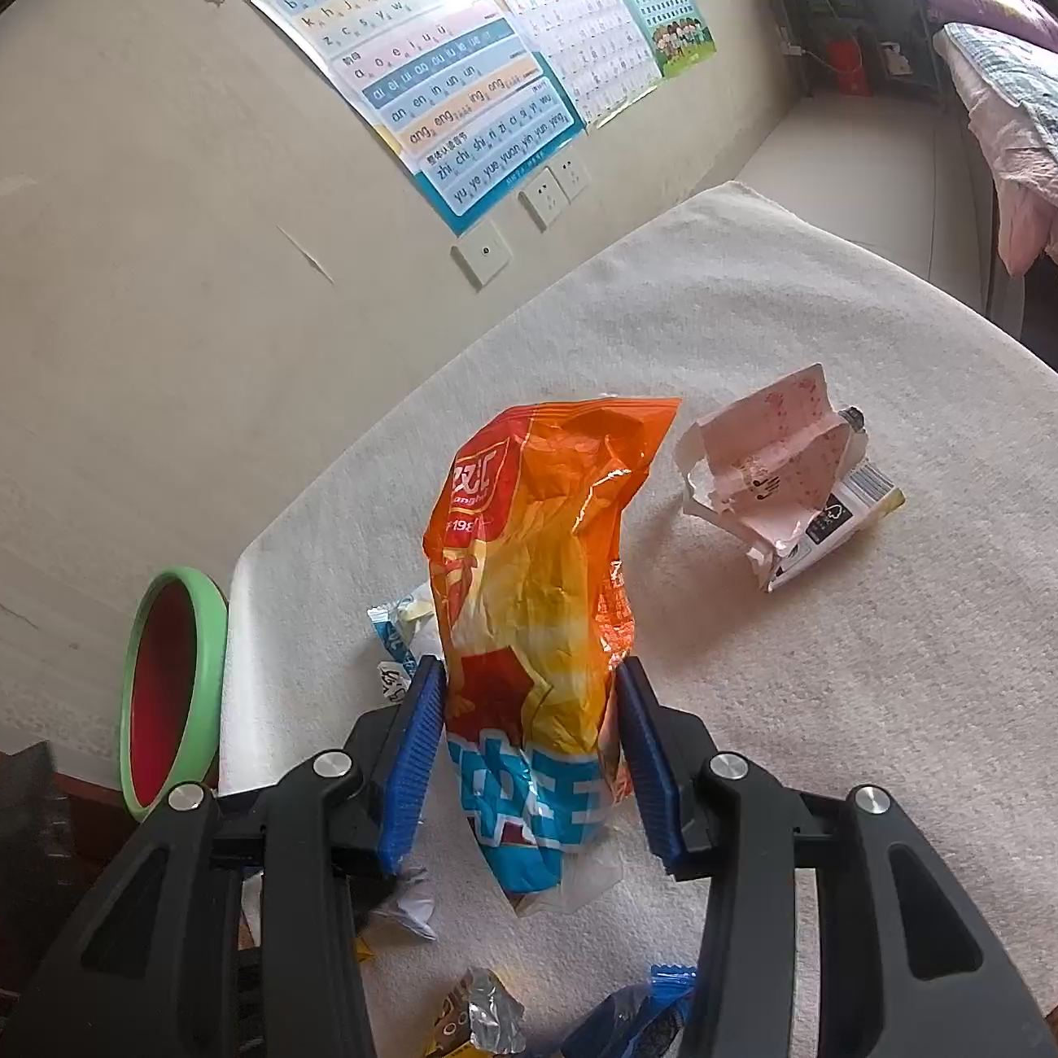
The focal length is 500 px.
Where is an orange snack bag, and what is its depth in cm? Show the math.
Position in the image: (535, 587)
Edges: (437, 628), (622, 658)
Size in the image = sqrt((622 - 437)^2 + (658 - 628)^2) = 187 px
Physical size ≈ 4.1 cm
Distance from the camera = focal length * physical size / size in the image = 500 * 4.1 / 187 = 11.0 cm
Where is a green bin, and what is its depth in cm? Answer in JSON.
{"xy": [210, 701], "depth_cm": 30.0}
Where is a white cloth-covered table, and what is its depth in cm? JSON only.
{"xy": [934, 692], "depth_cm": 13.4}
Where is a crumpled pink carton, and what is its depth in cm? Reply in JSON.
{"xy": [780, 481], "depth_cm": 17.0}
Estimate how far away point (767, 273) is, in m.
0.26
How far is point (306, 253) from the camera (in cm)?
48.8
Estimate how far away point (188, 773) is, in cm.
27.9
